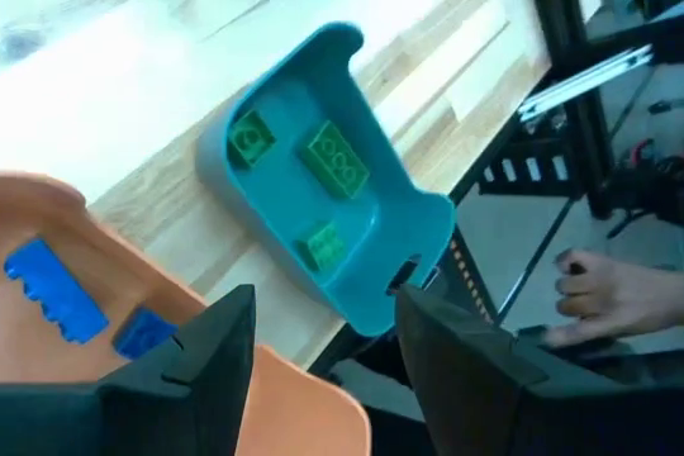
To be in line with the teal plastic bin seen at 413,228, the fingertips should slide 10.7 centimetres right.
Projected onto the approach axis, the distance from the fingertips to the teal plastic bin seen at 413,228 comes to 25.6 centimetres.
